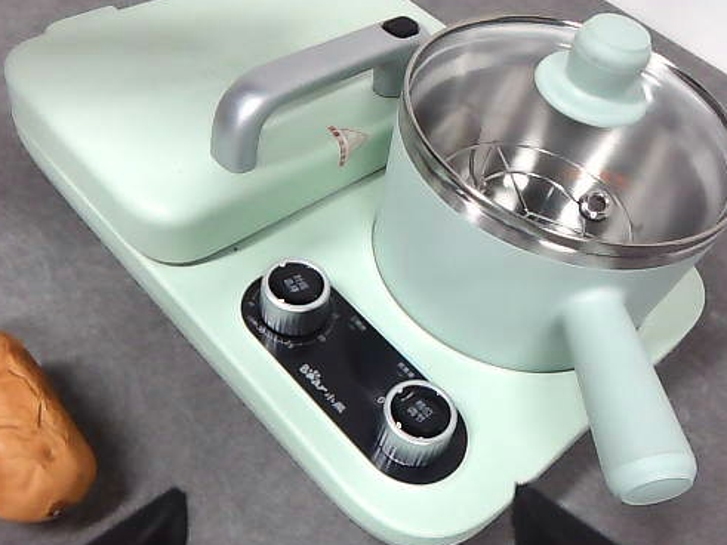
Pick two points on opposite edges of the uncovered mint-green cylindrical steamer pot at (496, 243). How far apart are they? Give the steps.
Real size: about 14.6 cm
Edge pixels: (377, 215), (688, 270)
Size in the image = sqrt((688 - 377)^2 + (270 - 215)^2) = 316 px
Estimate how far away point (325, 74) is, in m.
0.33
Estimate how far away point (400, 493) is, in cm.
28.6
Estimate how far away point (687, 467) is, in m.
0.24
